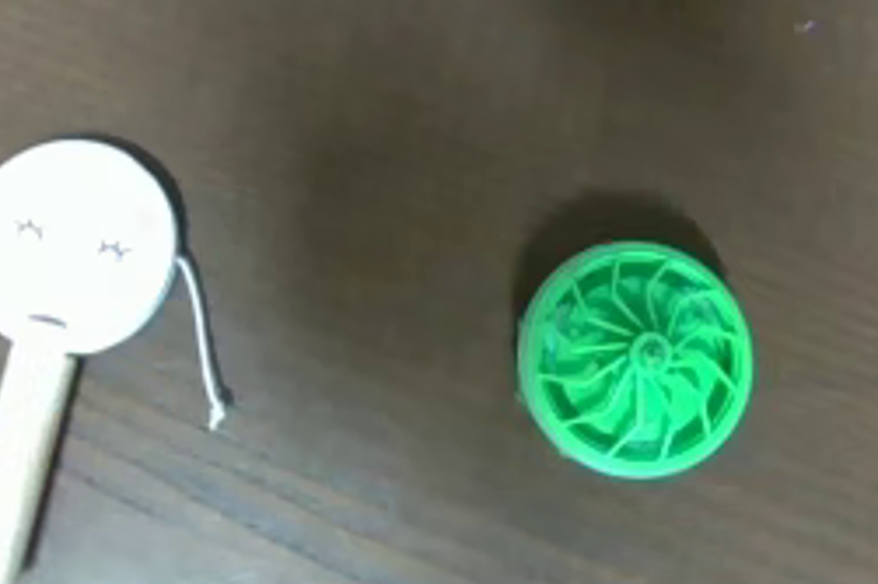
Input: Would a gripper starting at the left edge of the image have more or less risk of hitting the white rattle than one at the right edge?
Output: More
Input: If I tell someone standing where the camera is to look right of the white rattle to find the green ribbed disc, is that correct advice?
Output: Yes
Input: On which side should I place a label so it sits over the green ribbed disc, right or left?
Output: Right
